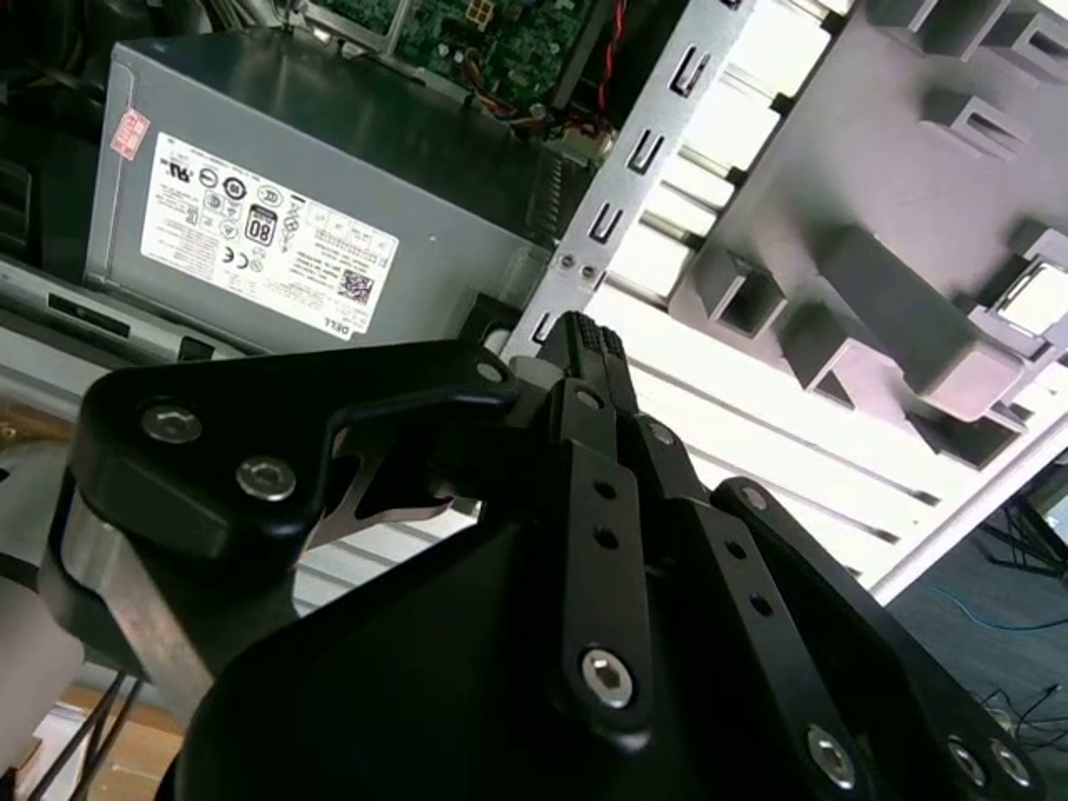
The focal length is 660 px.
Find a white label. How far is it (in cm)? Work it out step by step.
Pixel: (224, 224)
Edge pixels: (148, 192), (380, 291)
Size in pixels = sqrt((380 - 148)^2 + (291 - 192)^2) = 252 px
True size ≈ 7.7 cm
Distance = focal length * true size / size in pixels = 660 * 7.7 / 252 = 20.2 cm
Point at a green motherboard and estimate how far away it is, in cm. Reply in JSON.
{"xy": [521, 40], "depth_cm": 30.4}
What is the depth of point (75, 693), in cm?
61.8
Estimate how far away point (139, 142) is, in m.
0.198
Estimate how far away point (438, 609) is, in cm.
7.2
